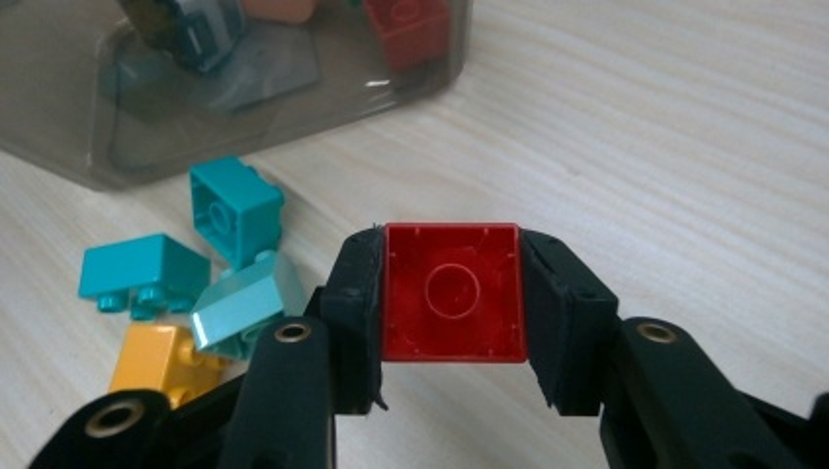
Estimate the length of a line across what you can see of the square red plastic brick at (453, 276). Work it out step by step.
Physical span ≈ 3.0 cm
Opposite edges: (453, 223), (453, 360)
Span in the image = 360 − 223 = 137 px
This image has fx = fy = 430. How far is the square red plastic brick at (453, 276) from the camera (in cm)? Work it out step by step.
Distance = focal length × physical span ÷ span in the image = 430 × 3.0 ÷ 137 = 9.4 cm
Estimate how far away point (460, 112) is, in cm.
19.8
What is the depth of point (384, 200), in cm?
18.5
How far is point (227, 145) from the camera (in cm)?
19.0
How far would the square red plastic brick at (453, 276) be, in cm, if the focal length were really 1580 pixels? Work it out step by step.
Distance = focal length × physical span ÷ span in the image = 1580 × 3.0 ÷ 137 = 34.6 cm
